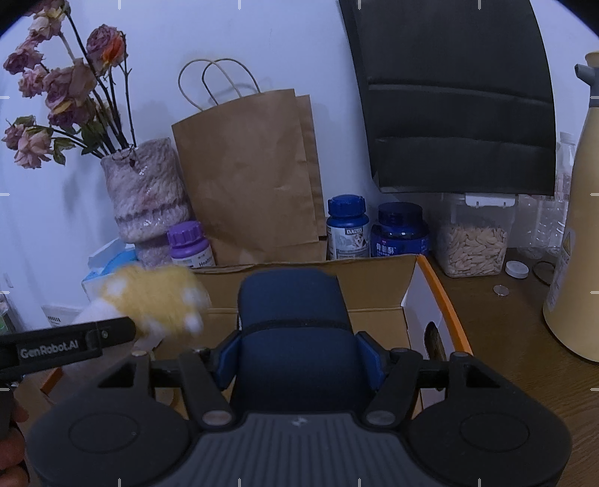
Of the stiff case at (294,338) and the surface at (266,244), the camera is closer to the stiff case at (294,338).
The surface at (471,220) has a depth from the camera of 11.7 in.
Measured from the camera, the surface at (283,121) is 12.6 in away.
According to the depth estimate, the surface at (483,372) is 2.7 in from the camera.
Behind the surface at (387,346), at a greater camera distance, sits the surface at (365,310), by 2.0 in.
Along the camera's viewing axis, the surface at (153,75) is 13.9 in out.
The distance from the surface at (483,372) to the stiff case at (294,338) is 3.1 in.
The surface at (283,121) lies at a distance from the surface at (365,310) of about 10.0 in.
